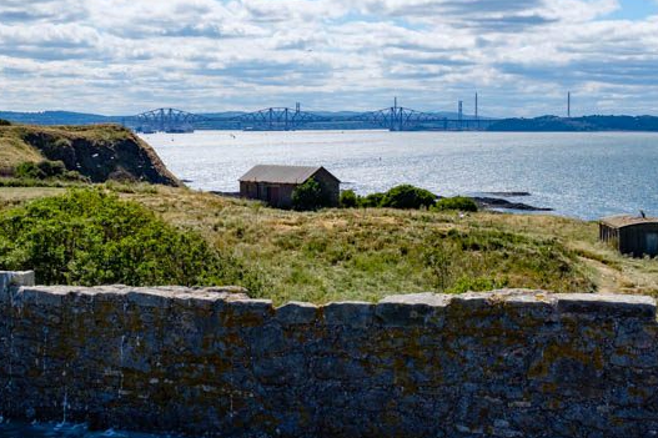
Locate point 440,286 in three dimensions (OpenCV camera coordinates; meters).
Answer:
(3.83, 2.33, 30.39)

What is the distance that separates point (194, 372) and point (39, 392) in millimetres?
1724

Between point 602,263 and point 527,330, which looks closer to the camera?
point 527,330

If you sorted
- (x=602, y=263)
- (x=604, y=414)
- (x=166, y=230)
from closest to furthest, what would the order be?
(x=604, y=414) < (x=166, y=230) < (x=602, y=263)

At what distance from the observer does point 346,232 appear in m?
40.8

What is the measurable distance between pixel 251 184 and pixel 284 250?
95.4ft

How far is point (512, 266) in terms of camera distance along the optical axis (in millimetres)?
36114

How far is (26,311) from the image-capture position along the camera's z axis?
28.2ft

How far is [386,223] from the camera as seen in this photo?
1742 inches

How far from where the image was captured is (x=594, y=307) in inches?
283

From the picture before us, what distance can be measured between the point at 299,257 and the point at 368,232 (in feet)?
24.2

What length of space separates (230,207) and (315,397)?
43.1 metres

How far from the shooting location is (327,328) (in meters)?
7.81

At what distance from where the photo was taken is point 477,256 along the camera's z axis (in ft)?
122

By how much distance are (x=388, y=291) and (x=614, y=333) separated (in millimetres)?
21168

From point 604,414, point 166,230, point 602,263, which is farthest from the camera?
point 602,263

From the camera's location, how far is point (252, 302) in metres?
7.99

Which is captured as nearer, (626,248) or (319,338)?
(319,338)

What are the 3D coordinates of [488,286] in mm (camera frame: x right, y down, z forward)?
(3433, 1453, 18978)

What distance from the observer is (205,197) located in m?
55.4

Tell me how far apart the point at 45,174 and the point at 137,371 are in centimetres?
6167

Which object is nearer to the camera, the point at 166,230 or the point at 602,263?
the point at 166,230

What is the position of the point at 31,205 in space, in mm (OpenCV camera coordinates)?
(-5741, -261, 16452)
